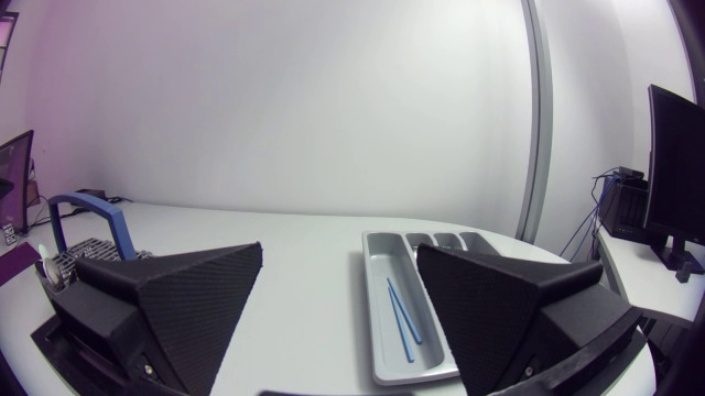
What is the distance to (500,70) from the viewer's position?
70.7 centimetres

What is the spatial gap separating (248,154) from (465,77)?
77.8 cm

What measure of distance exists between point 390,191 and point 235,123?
56.3 centimetres

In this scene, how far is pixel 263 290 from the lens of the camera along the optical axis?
1.313ft

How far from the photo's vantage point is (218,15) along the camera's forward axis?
0.664 meters

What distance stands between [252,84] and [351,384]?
813mm

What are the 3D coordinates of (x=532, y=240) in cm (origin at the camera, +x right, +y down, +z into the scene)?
(56.9, 16.5, 57.8)

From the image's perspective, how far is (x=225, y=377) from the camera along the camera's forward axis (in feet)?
0.677

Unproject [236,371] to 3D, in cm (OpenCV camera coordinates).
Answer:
(-12.9, 22.6, 22.1)

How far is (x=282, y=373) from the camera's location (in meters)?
0.231

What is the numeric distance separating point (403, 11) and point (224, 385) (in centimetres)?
99.9

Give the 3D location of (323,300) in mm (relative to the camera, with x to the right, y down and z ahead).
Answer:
(-32, 192, 385)

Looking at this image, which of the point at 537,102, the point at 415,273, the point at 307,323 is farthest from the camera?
the point at 537,102

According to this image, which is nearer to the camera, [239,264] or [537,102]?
[239,264]

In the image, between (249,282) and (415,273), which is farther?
(415,273)

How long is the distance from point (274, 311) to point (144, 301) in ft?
1.186

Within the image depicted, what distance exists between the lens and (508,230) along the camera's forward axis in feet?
2.761

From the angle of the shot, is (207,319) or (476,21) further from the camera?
(476,21)

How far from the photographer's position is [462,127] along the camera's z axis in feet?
2.508

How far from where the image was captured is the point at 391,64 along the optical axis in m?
0.717

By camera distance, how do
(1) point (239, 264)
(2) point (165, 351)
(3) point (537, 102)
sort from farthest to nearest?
1. (3) point (537, 102)
2. (1) point (239, 264)
3. (2) point (165, 351)

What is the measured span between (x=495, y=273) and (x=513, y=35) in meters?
1.062

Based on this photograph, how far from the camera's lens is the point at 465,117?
0.756 m
